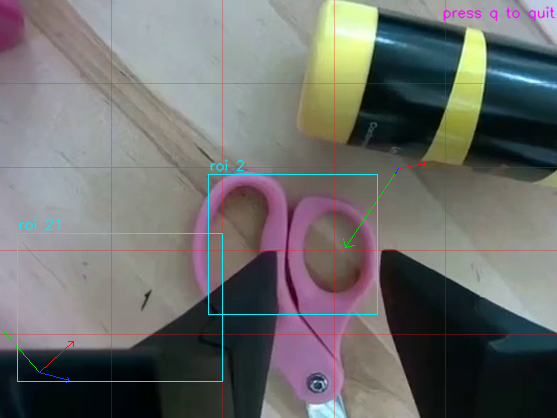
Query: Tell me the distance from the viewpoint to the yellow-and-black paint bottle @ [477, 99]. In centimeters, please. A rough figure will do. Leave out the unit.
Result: 8
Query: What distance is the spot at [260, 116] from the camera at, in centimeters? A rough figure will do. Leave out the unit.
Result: 12
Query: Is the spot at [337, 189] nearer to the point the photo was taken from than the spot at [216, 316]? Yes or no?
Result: no
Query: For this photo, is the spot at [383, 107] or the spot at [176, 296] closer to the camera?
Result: spot at [383, 107]
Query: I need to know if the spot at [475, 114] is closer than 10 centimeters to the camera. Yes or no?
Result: yes
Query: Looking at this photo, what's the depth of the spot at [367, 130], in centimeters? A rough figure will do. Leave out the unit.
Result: 9
